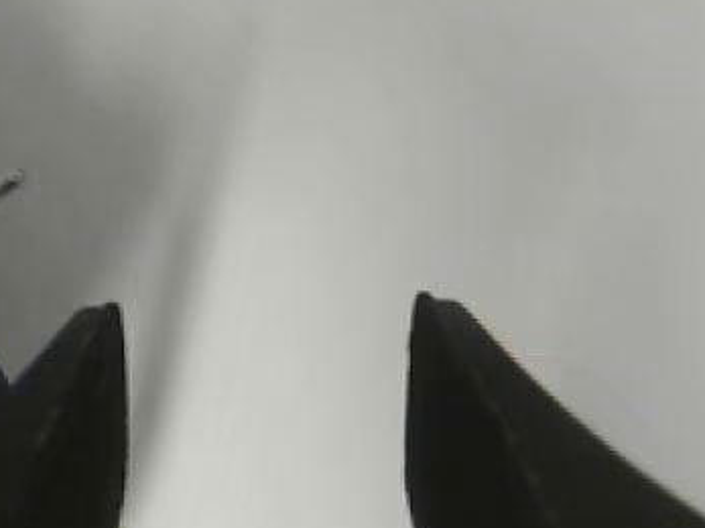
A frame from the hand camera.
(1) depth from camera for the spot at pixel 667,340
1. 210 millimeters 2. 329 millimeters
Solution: 2. 329 millimeters
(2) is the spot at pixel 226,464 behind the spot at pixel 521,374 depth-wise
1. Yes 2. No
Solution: 1. Yes
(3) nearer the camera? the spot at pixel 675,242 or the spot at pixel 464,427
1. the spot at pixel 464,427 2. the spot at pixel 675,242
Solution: 1. the spot at pixel 464,427
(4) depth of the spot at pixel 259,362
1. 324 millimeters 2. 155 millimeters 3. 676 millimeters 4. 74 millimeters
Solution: 1. 324 millimeters
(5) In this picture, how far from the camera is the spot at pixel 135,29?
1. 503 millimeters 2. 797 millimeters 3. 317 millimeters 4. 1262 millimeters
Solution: 3. 317 millimeters
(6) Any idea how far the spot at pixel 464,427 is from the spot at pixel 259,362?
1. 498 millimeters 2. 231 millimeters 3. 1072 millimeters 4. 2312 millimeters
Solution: 2. 231 millimeters
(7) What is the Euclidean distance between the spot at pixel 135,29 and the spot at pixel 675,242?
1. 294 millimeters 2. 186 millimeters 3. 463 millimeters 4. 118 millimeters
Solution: 2. 186 millimeters
